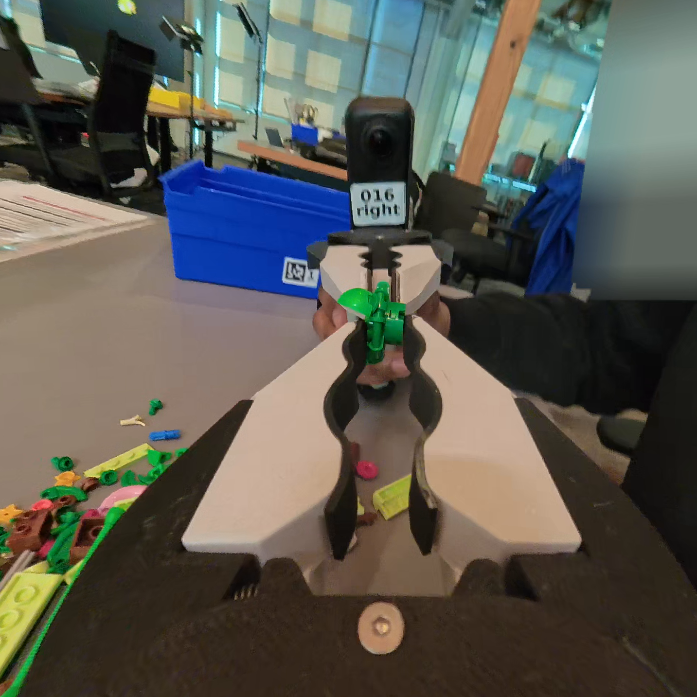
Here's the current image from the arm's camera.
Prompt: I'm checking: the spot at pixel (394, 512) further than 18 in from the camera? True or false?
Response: False.

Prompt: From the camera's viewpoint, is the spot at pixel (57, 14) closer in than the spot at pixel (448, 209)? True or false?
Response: False.

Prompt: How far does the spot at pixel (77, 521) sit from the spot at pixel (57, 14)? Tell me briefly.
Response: ~252.5 in

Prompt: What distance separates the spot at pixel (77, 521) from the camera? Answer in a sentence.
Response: The spot at pixel (77, 521) sits about 7.4 in away.

